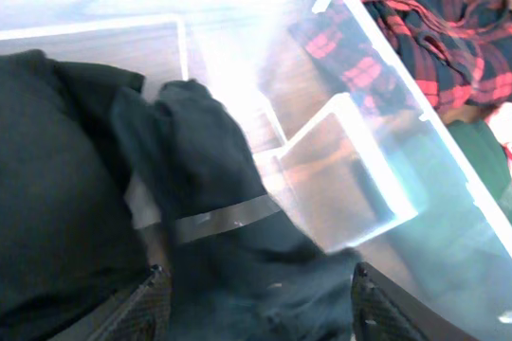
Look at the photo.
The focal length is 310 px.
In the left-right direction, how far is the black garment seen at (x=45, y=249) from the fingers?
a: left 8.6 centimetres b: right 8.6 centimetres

a

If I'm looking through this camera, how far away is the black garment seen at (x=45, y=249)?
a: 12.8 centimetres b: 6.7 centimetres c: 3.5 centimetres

a

